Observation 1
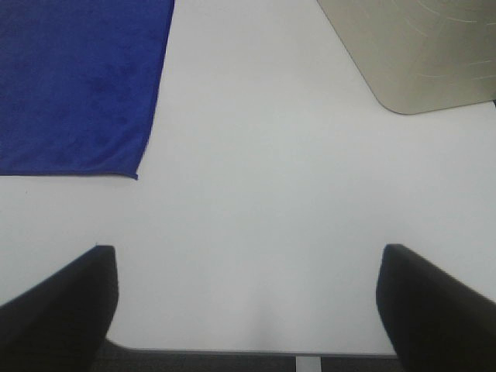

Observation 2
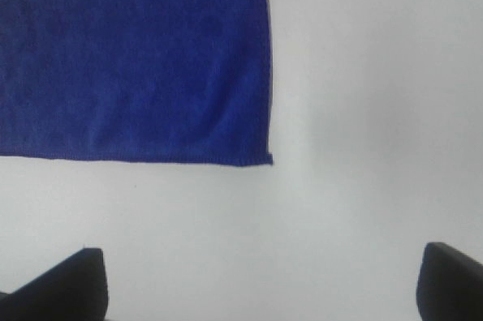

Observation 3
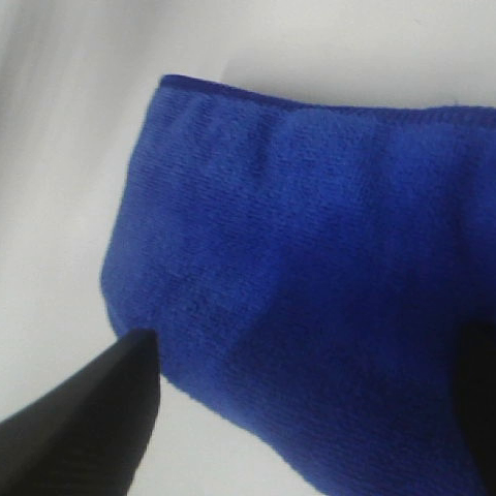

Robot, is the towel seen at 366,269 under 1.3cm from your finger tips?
No
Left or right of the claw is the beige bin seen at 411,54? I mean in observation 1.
right
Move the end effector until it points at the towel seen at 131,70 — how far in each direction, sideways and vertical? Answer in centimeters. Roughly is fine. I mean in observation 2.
left 7, up 4
